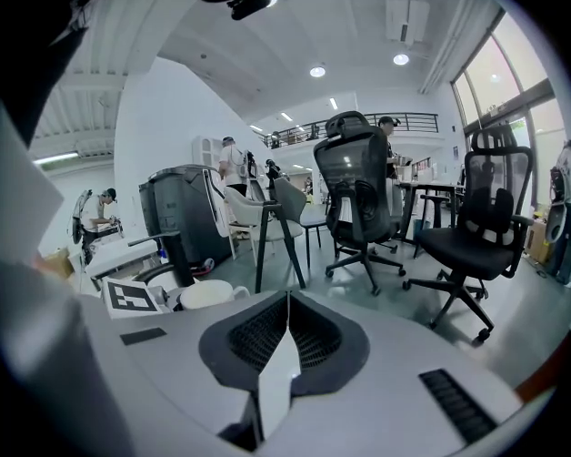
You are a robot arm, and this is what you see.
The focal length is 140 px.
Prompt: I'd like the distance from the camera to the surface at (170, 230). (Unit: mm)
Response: 1096 mm

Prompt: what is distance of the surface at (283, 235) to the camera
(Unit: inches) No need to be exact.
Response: 34 in

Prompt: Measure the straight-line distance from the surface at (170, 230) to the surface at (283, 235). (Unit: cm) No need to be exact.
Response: 110 cm

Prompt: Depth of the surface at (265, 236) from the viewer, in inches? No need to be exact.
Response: 33 in

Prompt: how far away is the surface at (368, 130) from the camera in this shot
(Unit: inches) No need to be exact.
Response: 20 in

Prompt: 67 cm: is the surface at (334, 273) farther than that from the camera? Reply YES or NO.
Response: YES

